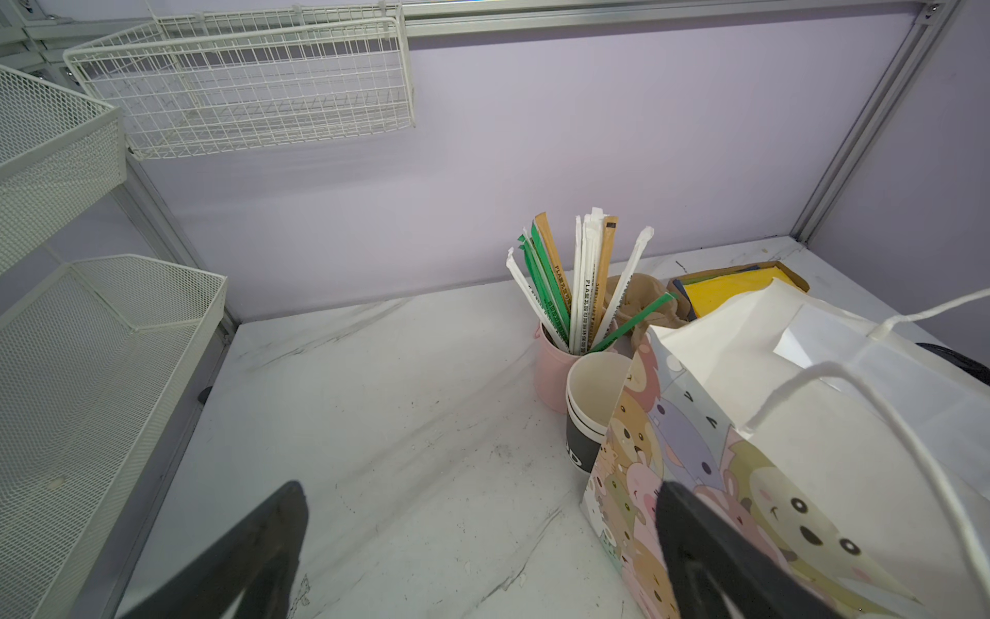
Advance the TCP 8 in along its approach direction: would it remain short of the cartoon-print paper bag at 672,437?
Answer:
no
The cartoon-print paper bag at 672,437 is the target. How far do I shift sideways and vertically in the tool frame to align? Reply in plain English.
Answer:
In the end effector's frame, pointing the fingers straight at the cartoon-print paper bag at 672,437 calls for a shift of 4.3 in right and 2.7 in down.
